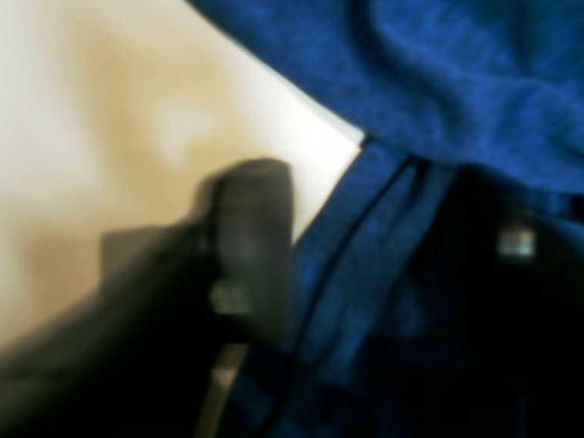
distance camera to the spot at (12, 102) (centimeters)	11
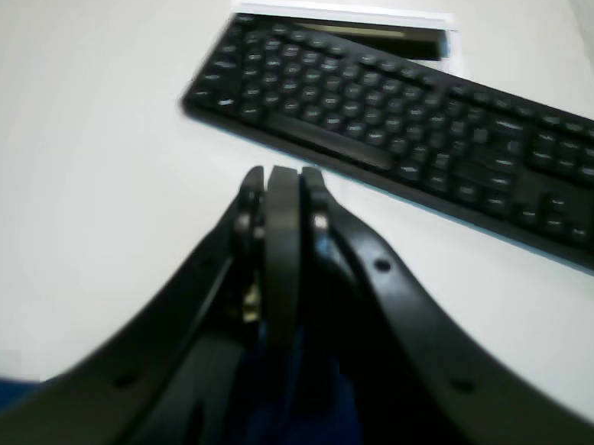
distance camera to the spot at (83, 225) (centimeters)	33
